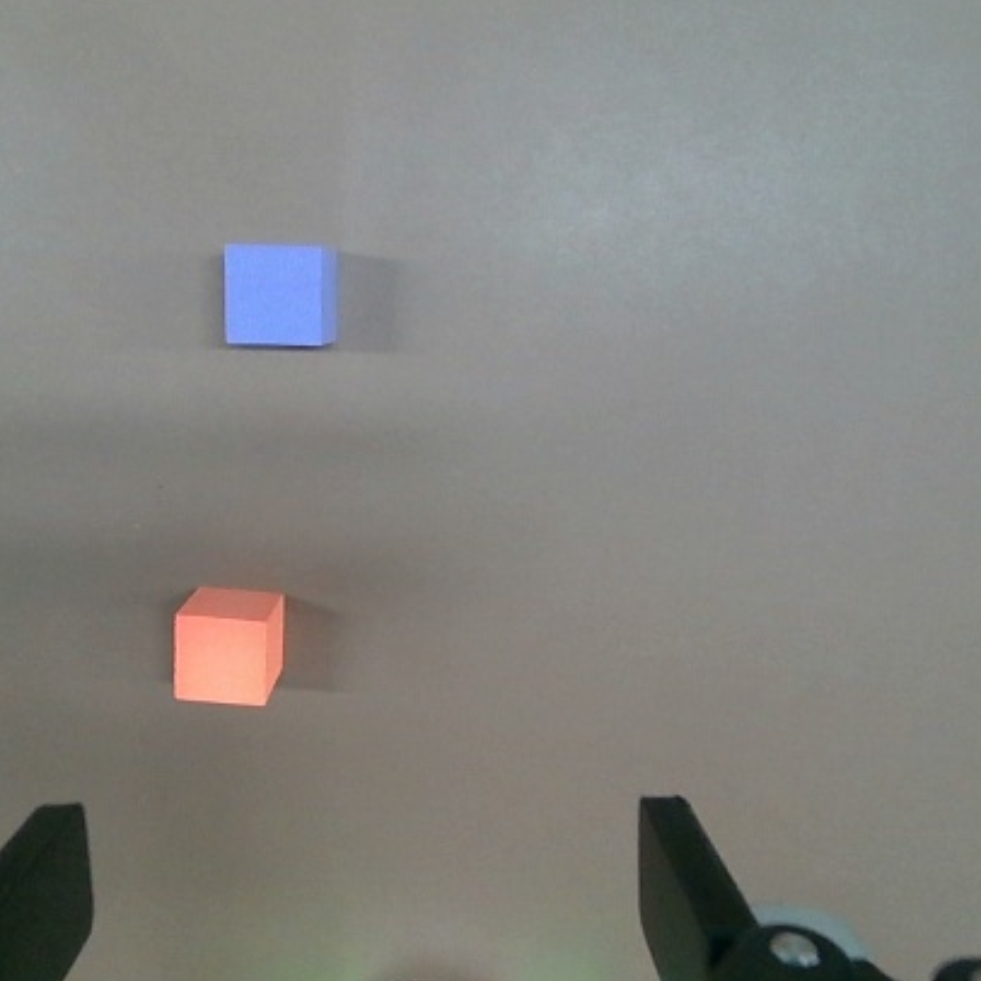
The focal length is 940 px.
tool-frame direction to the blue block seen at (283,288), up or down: up
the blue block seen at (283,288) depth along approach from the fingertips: 42 centimetres
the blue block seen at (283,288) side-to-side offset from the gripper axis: 7 centimetres left
